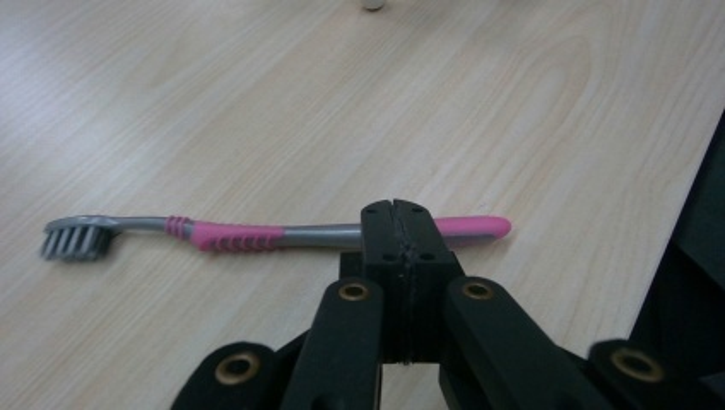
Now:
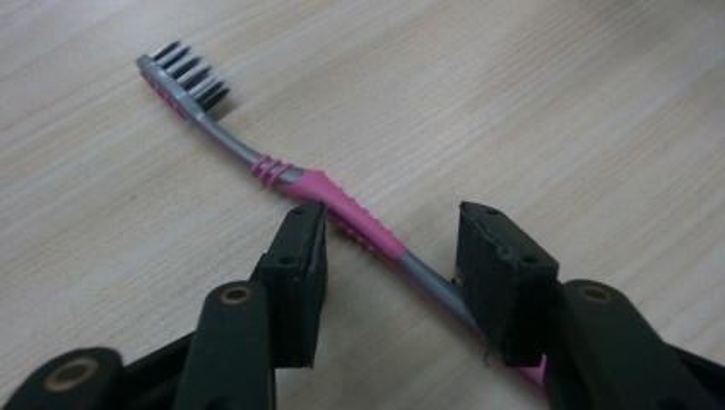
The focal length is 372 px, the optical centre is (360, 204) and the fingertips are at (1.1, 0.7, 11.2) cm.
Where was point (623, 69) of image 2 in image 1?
[423, 44]
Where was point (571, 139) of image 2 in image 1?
[400, 93]
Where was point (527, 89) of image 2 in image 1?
[362, 76]
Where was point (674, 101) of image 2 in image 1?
[462, 49]
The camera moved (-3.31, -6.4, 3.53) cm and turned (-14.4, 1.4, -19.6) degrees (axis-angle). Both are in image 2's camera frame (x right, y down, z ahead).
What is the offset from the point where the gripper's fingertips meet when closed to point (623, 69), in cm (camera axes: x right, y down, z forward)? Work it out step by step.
Match in image 1: (423, 44)
Lens distortion: small
With the camera's turn undone = (423, 44) rotated by (14.4, -1.4, 19.6) degrees = (497, -44)
Parallax in x = 497 - 623 = -126 px
Pixels from centre = 497 - 360 = 137 px
Depth = (focal length * move right - pixels from centre * move ahead) / parallax = (372 * (-3.31) - 137 * 3.53) / (-126) = (-1231.32 - 483.61) / (-126) = -1714.93 / (-126) = 13.6 cm
Right of the camera = (x - centre x) * depth / focal length = (623 - 360) * 13.6 / 372 = 9.6 cm
Down from the camera = (y - centre y) * depth / focal length = (69 - 204) * 13.6 / 372 = -4.9 cm
Offset = (right, down, depth) - fingertips = (9.6, -4.9, 13.6) - (1.1, 0.7, 11.2) = (8.5, -5.6, 2.4) cm
Would the fingertips close on that exact spot? no
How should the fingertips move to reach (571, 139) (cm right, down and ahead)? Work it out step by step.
Match in image 1: (400, 93)
Lens distortion: small
With the camera's turn undone = (400, 93) rotated by (14.4, -1.4, 19.6) degrees = (450, 5)
Parallax in y = 5 - 139 = -134 px
Pixels from centre = 5 - 204 = -199 px
Depth = (focal length * move down - pixels from centre * move ahead) / parallax = (372 * (-6.4) - (-199) * 3.53) / (-134) = (-2380.8 - (-702.47)) / (-134) = -1678.33 / (-134) = 12.5 cm
Right of the camera = (x - centre x) * depth / focal length = (571 - 360) * 12.5 / 372 = 7.1 cm
Down from the camera = (y - centre y) * depth / focal length = (139 - 204) * 12.5 / 372 = -2.2 cm
Offset = (right, down, depth) - fingertips = (7.1, -2.2, 12.5) - (1.1, 0.7, 11.2) = (6.0, -2.9, 1.3) cm
Would the fingertips close on that exact spot? no
